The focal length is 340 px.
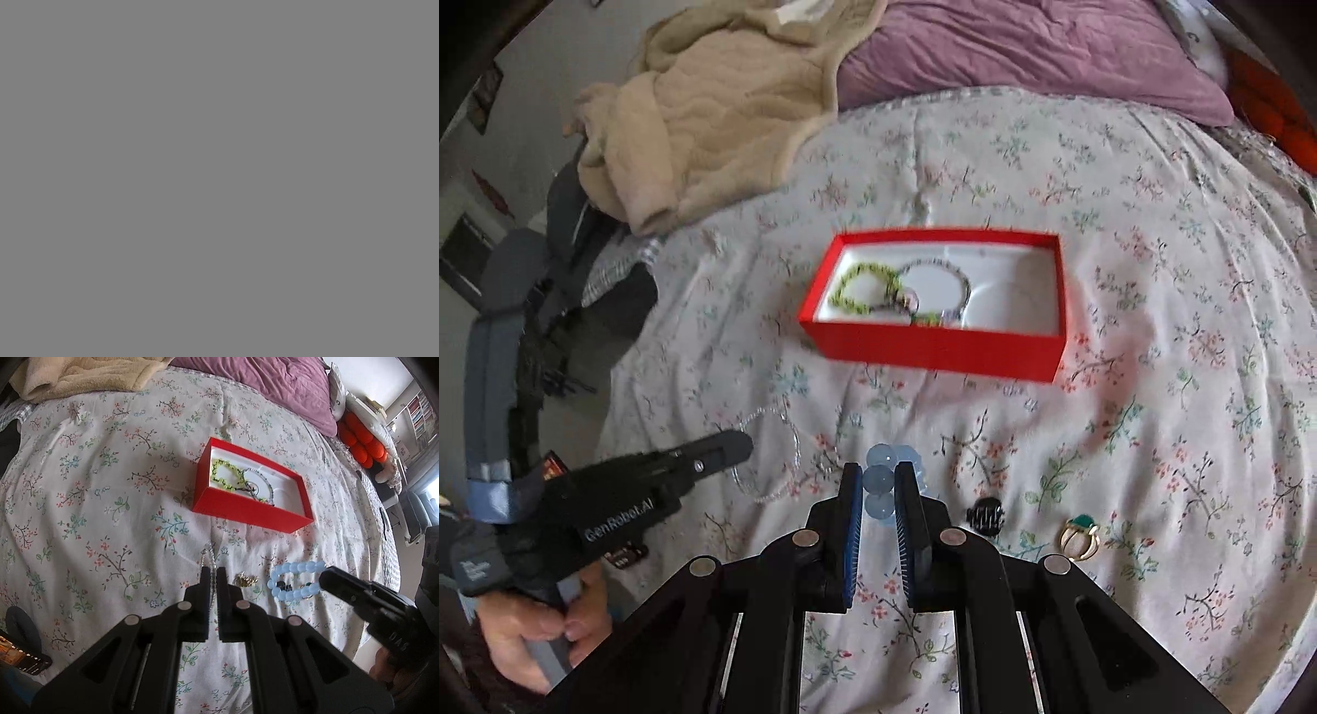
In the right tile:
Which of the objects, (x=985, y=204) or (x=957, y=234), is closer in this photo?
(x=957, y=234)

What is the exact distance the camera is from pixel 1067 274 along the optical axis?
24.3 cm

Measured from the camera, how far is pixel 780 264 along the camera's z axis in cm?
35.2

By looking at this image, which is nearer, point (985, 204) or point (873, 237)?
point (873, 237)

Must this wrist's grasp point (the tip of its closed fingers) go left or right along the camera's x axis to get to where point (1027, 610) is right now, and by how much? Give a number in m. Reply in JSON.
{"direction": "right", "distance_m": 0.033}

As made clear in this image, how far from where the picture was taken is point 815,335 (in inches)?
9.66

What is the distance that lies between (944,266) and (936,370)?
0.079 metres

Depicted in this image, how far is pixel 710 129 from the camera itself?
45.0cm

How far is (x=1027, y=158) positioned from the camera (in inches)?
11.24

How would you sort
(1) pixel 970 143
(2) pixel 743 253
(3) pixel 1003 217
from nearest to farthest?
(3) pixel 1003 217
(1) pixel 970 143
(2) pixel 743 253

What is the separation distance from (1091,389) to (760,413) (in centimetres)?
26.0

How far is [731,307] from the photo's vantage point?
0.372 meters

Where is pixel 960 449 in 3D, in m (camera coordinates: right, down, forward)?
(0.053, 0.041, 0.216)

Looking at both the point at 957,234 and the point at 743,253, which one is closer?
the point at 957,234

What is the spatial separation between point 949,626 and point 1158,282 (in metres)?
0.309

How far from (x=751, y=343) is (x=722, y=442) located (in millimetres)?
167

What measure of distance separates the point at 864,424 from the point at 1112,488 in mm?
177

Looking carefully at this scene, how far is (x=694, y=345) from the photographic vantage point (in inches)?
14.78

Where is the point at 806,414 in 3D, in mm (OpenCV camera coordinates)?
(-57, 22, 259)

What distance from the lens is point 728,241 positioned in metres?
0.448

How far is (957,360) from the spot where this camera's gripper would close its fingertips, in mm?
118

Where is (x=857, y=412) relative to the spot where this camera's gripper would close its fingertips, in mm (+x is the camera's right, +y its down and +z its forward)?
(-17, -18, 117)

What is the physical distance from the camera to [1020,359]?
0.199 metres

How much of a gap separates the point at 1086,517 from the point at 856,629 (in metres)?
0.164

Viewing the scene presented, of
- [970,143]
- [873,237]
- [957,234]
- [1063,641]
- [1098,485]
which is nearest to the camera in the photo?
[1063,641]

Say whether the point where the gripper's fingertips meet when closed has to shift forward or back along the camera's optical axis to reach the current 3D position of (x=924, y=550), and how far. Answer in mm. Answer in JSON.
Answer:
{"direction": "back", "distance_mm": 57}

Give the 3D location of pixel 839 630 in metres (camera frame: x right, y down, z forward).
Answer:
(-0.027, 0.163, 0.182)
